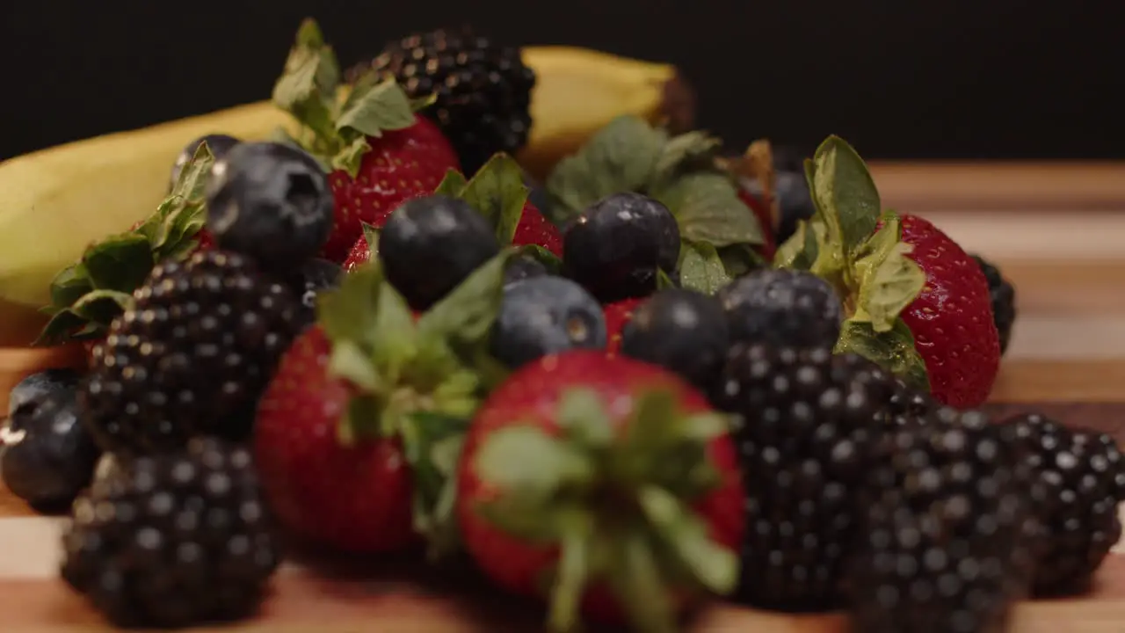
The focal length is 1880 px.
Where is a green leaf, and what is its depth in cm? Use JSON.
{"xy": [845, 193], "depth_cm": 25.3}
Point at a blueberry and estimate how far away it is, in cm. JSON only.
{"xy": [269, 204], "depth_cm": 21.9}
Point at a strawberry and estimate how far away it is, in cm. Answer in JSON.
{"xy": [376, 413], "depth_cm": 20.3}
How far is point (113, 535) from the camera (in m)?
0.196
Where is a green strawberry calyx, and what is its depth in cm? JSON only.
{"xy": [414, 376], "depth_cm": 20.5}
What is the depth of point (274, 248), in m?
0.221
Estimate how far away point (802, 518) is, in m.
0.203
